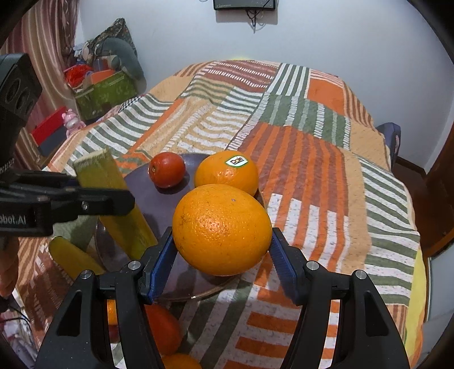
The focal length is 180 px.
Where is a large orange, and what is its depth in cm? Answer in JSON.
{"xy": [221, 226], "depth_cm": 8.4}
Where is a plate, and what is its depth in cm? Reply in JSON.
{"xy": [186, 283], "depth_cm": 13.1}
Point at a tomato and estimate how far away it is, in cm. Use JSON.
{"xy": [166, 168], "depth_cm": 19.5}
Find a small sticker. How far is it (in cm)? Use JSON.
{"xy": [238, 160], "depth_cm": 16.5}
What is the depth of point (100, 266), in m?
0.127
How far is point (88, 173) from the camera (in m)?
0.092
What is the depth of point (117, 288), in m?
0.055
